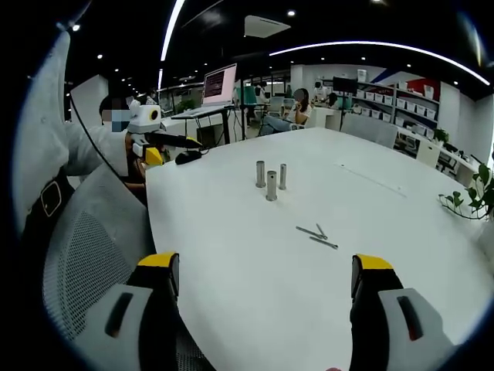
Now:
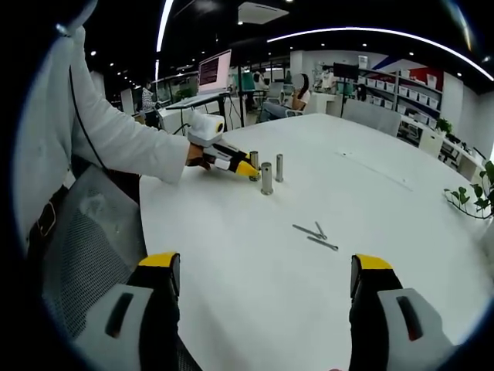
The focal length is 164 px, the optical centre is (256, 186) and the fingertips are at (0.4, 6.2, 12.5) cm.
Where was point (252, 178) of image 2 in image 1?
[257, 185]
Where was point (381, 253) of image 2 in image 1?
[378, 252]
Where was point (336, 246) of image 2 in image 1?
[336, 245]
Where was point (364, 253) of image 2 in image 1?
[365, 254]
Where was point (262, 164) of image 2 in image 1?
[268, 172]
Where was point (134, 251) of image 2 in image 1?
[140, 251]
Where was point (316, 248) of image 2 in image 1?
[318, 248]
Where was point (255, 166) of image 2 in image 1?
[261, 174]
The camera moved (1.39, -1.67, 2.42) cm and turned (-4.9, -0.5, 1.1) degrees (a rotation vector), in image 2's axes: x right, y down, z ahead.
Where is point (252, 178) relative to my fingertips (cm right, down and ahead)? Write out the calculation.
In image 1: (257, 185)
Lens distortion: small
Corrected for the turn = (257, 185) rotated by (4.9, 0.5, -1.1) degrees = (258, 171)
Parallax in y = 171 - 178 = -7 px, too small to triangulate
Estimated depth ~ 37.6 cm
Right of the camera ~ -1.1 cm
Down from the camera ~ -2.0 cm
From the fingertips = (right, down, depth) - fingertips = (-1.1, -2.0, 37.6) - (0.4, 6.2, 12.5) = (-1.5, -8.2, 25.1) cm
Between the fingers? no
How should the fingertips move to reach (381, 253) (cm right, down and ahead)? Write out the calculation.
In image 1: (378, 252)
Lens distortion: too large to triangulate
Estimated depth ~ 19.0 cm
Right of the camera ~ 20.2 cm
Down from the camera ~ 10.9 cm
From the fingertips = (right, down, depth) - fingertips = (20.2, 10.9, 19.0) - (0.4, 6.2, 12.5) = (19.8, 4.7, 6.5) cm
Between the fingers? no
